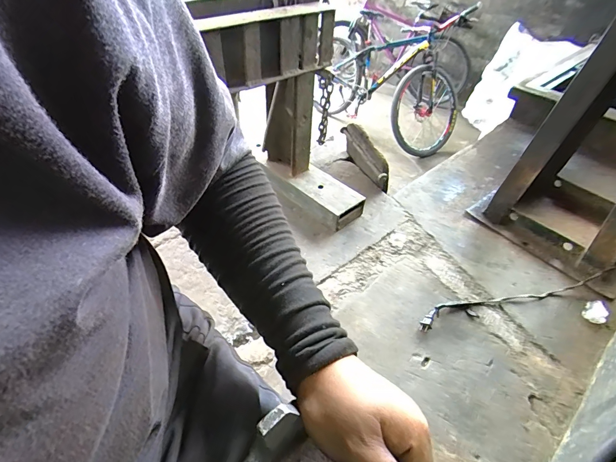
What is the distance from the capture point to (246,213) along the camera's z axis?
0.276m

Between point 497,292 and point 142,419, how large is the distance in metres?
0.883

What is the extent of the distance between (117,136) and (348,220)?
0.910 m

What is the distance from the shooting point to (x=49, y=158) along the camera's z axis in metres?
0.105

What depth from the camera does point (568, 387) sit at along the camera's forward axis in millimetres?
695

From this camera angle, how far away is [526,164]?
952 mm

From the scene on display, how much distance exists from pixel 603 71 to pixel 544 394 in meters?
0.722

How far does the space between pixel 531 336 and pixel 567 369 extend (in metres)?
0.088

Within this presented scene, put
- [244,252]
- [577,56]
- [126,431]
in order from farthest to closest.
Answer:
1. [577,56]
2. [244,252]
3. [126,431]

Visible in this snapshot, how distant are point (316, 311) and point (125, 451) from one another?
134 millimetres

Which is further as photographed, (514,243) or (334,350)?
(514,243)

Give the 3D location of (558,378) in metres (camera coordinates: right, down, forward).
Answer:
(0.506, 0.299, 0.709)

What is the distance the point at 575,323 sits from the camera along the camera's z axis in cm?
81.7

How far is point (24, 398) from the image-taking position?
0.104 metres

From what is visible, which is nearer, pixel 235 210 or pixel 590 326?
pixel 235 210

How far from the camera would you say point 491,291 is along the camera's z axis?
2.858 ft

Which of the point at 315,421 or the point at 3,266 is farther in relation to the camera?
the point at 315,421

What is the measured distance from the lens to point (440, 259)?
3.146 ft

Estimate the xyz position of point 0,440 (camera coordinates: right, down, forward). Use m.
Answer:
(-0.088, 0.060, 0.100)

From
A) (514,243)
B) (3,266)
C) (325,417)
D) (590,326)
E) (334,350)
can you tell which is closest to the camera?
(3,266)

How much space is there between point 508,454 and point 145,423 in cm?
68.0

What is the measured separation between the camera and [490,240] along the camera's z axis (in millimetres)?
1003

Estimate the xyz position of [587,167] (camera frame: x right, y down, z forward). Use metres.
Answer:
(1.020, -0.232, 1.280)
